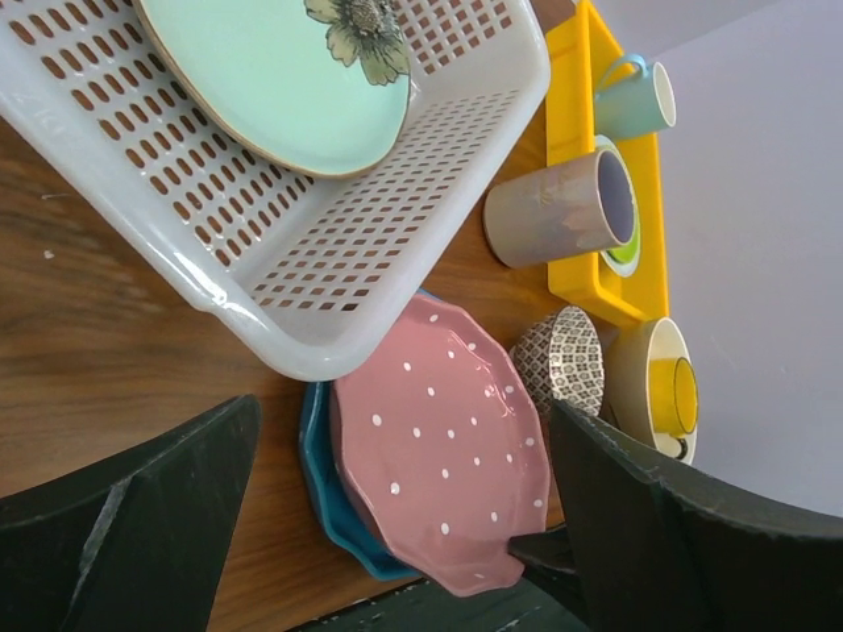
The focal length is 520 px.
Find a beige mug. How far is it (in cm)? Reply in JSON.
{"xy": [569, 210], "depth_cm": 42.7}
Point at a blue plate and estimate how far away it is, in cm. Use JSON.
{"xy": [344, 527], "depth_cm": 30.7}
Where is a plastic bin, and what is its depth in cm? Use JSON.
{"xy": [308, 263], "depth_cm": 28.0}
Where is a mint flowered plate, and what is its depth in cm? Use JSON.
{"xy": [303, 78], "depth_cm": 33.0}
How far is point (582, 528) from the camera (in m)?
0.11
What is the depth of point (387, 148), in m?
0.36
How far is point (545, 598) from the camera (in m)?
0.49
